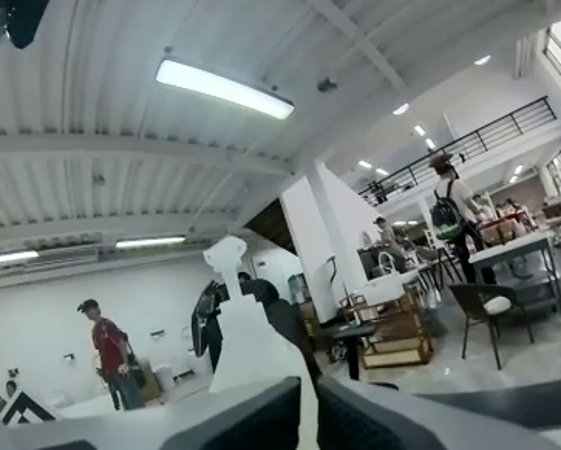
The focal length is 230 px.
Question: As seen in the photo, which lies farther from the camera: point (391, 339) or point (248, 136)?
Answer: Point (248, 136) is the more distant one.

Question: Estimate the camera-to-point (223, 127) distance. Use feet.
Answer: Somewhere near 8.6 feet.

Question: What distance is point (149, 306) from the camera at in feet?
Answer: About 14.2 feet.

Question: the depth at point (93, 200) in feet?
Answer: The camera is 9.4 feet from point (93, 200).

